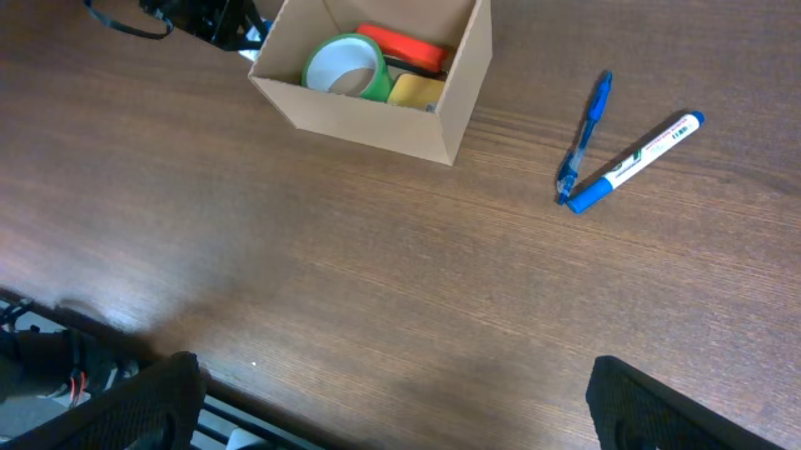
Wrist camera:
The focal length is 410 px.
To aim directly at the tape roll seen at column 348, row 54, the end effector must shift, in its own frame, up.
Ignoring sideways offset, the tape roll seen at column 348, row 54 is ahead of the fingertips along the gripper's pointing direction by 0.41 meters.
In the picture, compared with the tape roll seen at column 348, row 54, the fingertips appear lower.
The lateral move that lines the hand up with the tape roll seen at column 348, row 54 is 0.06 meters to the left.
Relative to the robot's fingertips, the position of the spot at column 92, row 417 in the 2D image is lower.
